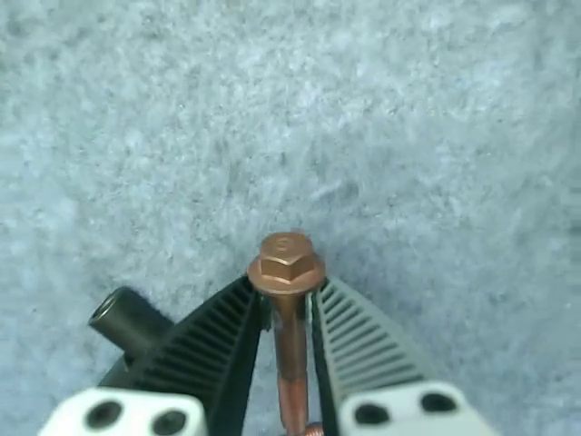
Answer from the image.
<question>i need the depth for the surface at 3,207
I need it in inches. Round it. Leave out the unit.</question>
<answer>6</answer>
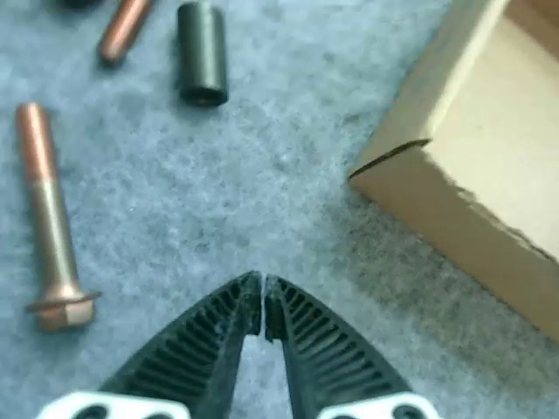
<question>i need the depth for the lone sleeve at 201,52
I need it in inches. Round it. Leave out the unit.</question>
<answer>5</answer>
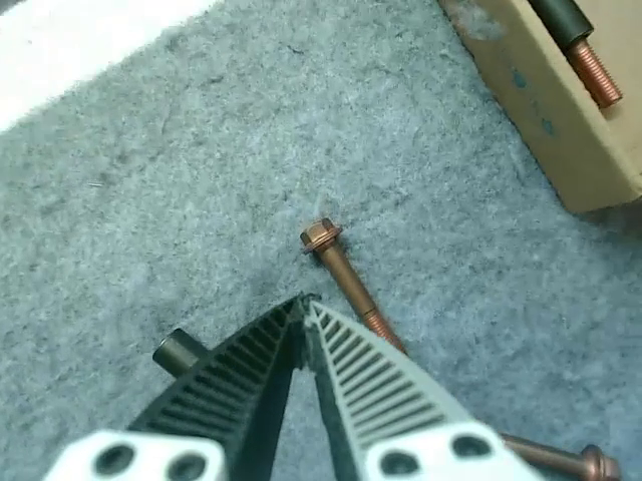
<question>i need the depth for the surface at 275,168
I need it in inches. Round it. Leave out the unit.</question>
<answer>9</answer>
